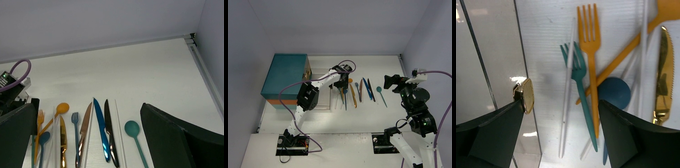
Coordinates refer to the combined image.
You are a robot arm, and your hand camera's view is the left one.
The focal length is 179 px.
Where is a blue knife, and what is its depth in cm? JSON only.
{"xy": [102, 127], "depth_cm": 53.4}
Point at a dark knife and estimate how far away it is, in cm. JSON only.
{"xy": [109, 132], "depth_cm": 52.0}
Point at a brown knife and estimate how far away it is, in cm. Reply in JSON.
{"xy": [83, 137], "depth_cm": 52.9}
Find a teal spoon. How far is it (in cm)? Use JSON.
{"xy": [133, 130], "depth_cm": 49.8}
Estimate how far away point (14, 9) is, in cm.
66.6
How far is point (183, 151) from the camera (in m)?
0.081
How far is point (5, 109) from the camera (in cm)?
38.5
